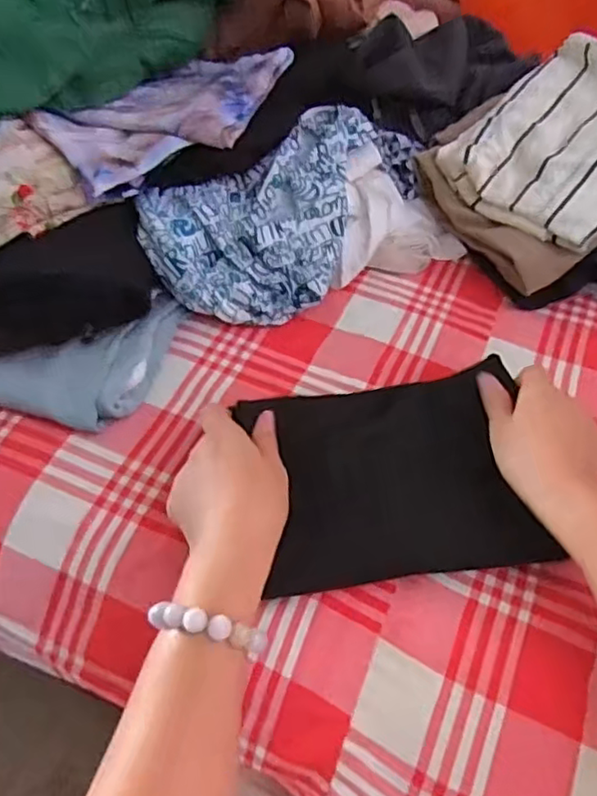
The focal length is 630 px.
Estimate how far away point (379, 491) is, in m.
0.464
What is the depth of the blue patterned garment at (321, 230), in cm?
63.0
